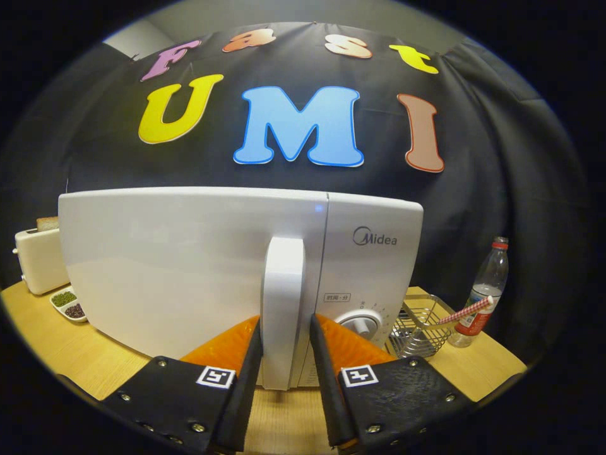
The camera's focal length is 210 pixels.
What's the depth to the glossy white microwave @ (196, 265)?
around 12.0 cm
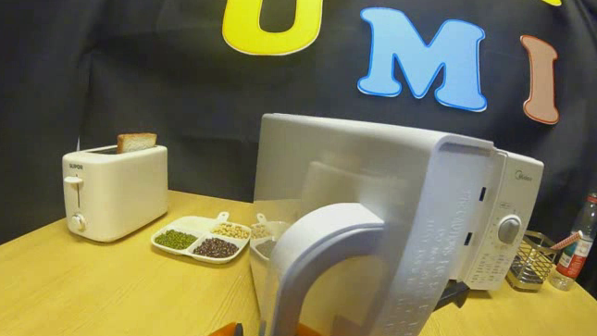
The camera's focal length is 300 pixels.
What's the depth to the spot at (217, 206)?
around 68.6 cm
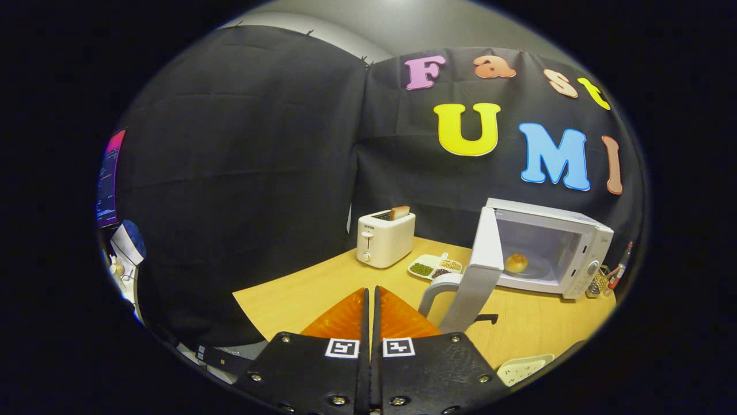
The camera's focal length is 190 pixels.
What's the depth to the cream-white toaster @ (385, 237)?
around 50.4 cm
